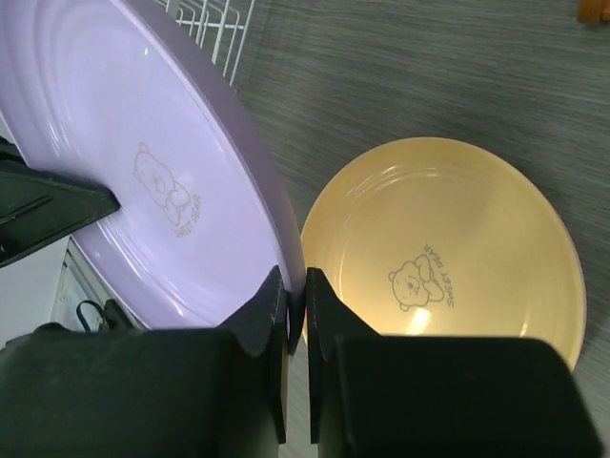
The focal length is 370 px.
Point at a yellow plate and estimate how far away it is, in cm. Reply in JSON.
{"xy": [435, 240], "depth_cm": 25.9}
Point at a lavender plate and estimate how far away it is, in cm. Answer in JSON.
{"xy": [115, 102], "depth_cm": 16.6}
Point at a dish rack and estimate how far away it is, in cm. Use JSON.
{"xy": [216, 24], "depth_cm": 44.5}
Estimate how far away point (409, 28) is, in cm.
29.4
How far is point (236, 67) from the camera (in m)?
0.43
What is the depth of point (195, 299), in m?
0.21
